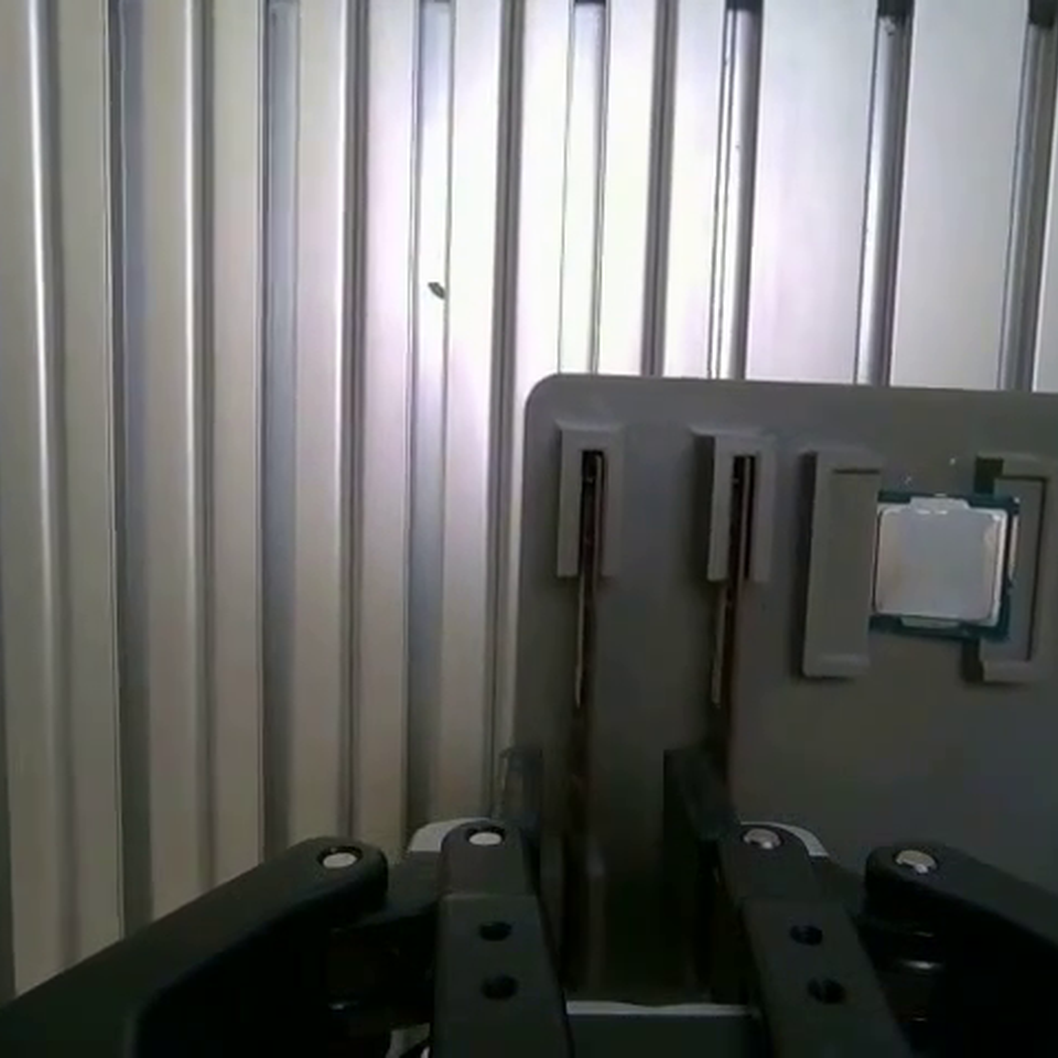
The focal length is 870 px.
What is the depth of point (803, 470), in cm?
22.3
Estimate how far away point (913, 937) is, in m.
0.10
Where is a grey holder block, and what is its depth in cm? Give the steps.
Location: (845, 472)
Opposite edges: (837, 678), (844, 451)
Apparent span = sqrt((844 - 837)**2 + (678 - 451)**2) = 227 px
Actual span ~ 5.8 cm
Distance = focal length * actual span / apparent span = 870 * 5.8 / 227 = 22.2 cm
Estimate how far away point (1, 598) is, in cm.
23.7
